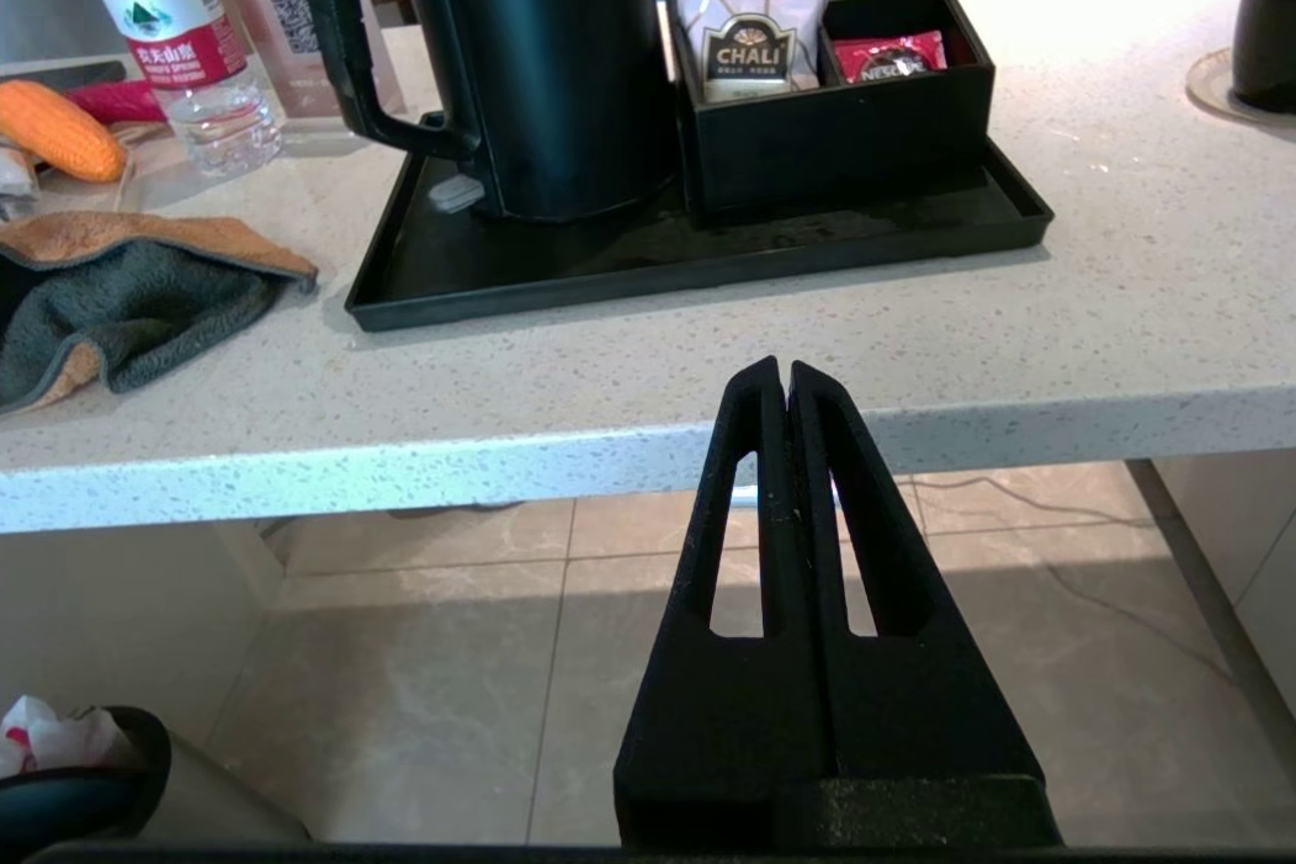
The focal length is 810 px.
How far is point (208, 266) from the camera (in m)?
0.428
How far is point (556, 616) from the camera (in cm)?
134.6
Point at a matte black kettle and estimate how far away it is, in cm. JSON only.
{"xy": [547, 58], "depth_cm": 41.4}
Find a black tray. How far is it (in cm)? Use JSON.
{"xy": [453, 268], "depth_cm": 44.6}
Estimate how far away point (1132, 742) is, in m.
1.104
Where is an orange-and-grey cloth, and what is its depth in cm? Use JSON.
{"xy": [104, 295], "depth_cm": 41.6}
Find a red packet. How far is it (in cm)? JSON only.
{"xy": [876, 58], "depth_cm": 48.2}
